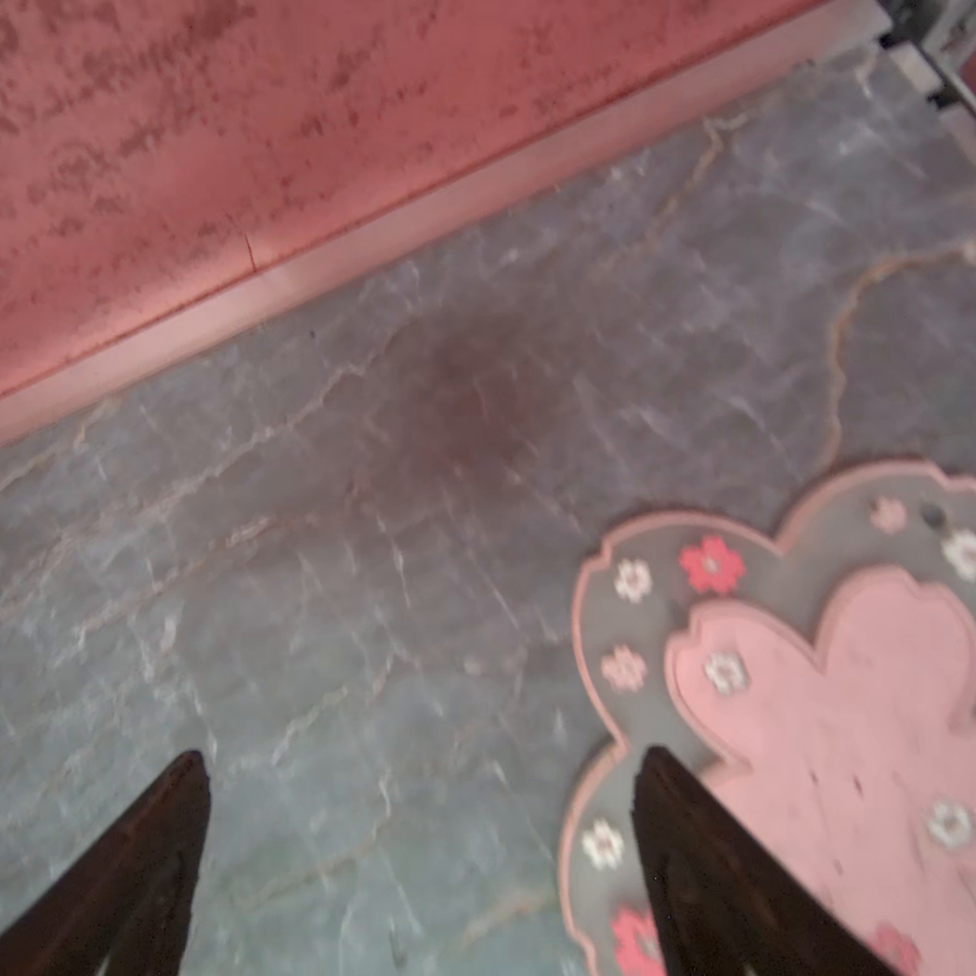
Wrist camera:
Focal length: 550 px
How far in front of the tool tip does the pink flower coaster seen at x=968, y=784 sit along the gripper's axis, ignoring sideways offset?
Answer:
2.5 centimeters
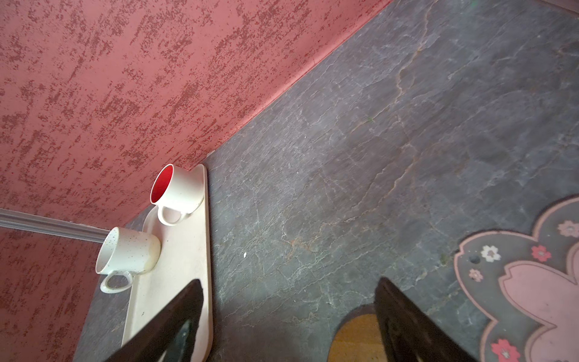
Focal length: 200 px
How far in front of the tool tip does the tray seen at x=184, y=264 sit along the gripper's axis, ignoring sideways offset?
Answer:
23.1 centimeters
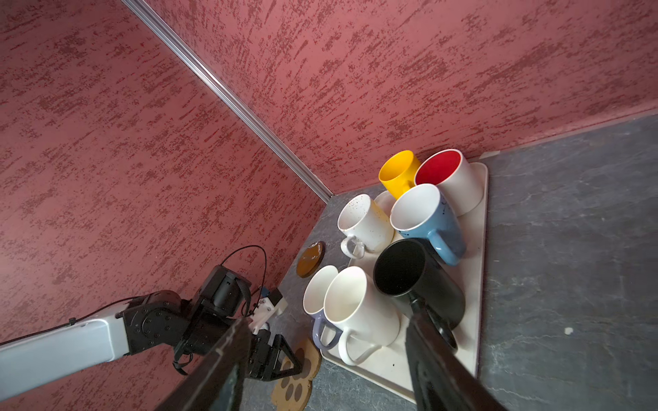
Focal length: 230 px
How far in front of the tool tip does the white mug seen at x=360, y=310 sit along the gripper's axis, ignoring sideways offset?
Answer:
14.2 centimeters
